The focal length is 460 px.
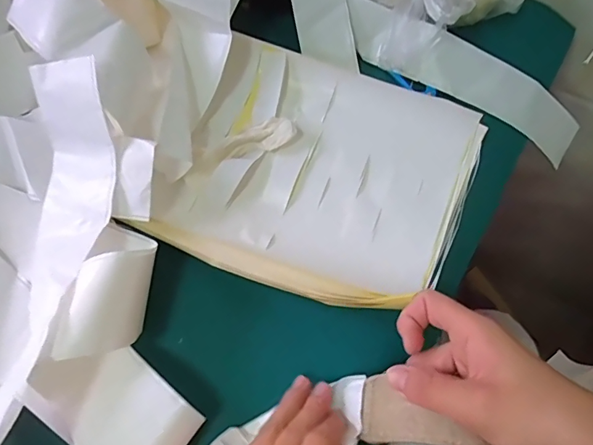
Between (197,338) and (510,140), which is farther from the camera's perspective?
(510,140)

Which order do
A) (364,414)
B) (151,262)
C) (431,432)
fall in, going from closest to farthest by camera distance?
(431,432)
(364,414)
(151,262)

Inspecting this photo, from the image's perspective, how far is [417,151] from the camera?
35.6 cm

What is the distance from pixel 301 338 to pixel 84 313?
5.84 inches

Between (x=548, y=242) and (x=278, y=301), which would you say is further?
(x=548, y=242)

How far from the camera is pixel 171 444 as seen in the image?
0.281 metres

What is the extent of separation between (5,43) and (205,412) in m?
0.333

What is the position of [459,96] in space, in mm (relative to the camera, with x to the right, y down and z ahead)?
(135, -104, 379)

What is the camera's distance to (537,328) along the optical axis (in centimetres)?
100.7

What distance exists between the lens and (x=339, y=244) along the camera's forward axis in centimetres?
34.8

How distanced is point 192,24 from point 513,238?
73.6 cm

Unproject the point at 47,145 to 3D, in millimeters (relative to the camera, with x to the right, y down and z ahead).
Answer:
(-195, -61, 359)

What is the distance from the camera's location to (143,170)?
1.085ft

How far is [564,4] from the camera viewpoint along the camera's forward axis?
413mm

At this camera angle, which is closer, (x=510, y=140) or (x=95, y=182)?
(x=95, y=182)

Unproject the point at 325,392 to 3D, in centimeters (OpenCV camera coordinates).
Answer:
(1.9, 11.0, 29.6)

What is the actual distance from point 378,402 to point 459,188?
0.571 feet

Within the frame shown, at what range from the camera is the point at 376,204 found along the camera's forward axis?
0.354 m

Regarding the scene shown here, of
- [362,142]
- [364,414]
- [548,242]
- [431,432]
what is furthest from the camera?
[548,242]

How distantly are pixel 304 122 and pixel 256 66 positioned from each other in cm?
6.4

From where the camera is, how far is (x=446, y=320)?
0.275 metres

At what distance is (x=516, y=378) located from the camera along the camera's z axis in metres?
0.233

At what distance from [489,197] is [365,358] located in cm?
16.1
